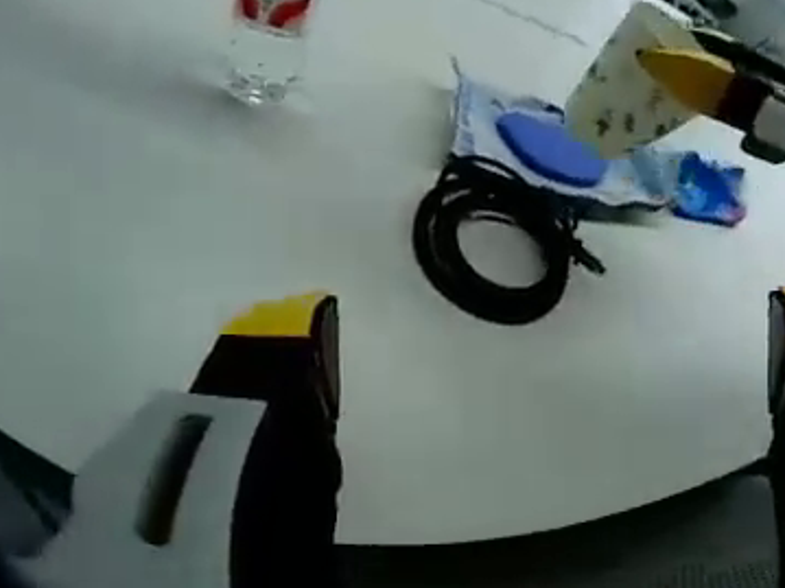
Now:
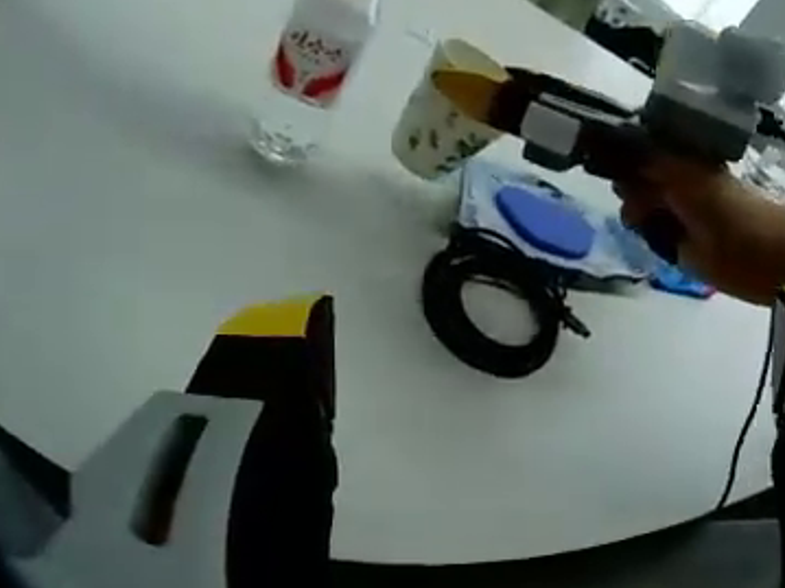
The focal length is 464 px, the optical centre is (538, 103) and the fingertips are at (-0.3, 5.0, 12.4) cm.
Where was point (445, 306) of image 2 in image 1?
[440, 249]
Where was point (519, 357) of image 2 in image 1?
[525, 300]
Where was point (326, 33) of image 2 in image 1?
out of view
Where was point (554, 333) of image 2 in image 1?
[564, 271]
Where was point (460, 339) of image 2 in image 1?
[458, 285]
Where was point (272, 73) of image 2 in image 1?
[236, 8]
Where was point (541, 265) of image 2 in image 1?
[547, 195]
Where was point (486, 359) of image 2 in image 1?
[488, 305]
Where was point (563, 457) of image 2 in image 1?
[578, 413]
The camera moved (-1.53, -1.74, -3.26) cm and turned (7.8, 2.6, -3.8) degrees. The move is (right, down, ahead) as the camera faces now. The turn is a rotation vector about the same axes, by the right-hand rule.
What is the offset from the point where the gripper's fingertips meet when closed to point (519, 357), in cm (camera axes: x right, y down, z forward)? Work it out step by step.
Match in image 1: (525, 300)
Lens distortion: large, but it mostly cancels out here
Without the rotation = (525, 300) rotated by (-7.8, -2.6, 3.8) degrees = (486, 378)
Shift in x = 486 − 519 = -33 px
Pixels from centre = 486 − 538 = -52 px
Depth = (focal length × move right − pixels from centre × move ahead) / shift = (464 × (-1.53) − (-52) × (-3.26)) / (-33) = (-709.92 − 169.52) / (-33) = -879.44 / (-33) = 26.6 cm
Right of the camera ≈ -1.3 cm
Down from the camera ≈ 16.2 cm
From the fingertips = (right, down, depth) − fingertips = (-1.3, 16.2, 26.6) − (-0.3, 5.0, 12.4) = (-1.0, 11.2, 14.2) cm
Between the fingers? no
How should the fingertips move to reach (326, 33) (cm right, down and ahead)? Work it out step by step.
Match in image 1: out of view, so can't triangulate
Depth by eye ≈ 24.5 cm
Right of the camera ≈ -12.2 cm
Down from the camera ≈ -4.0 cm
From the fingertips = (right, down, depth) − fingertips = (-12.2, -4.0, 24.5) − (-0.3, 5.0, 12.4) = (-11.9, -9.0, 12.1) cm
Between the fingers? no
